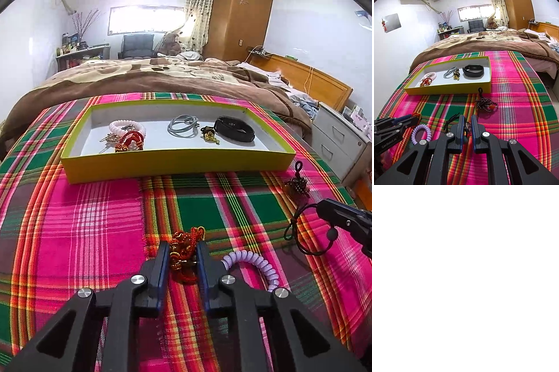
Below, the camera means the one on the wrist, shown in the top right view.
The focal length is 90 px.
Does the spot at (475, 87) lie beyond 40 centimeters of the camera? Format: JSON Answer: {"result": false}
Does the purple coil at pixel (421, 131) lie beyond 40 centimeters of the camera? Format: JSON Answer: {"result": false}
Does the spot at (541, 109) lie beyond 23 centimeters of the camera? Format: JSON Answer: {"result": false}
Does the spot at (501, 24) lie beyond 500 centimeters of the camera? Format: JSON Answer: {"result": false}
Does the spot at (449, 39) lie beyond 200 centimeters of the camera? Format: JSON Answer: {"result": false}
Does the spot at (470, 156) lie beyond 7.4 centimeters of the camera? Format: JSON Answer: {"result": true}
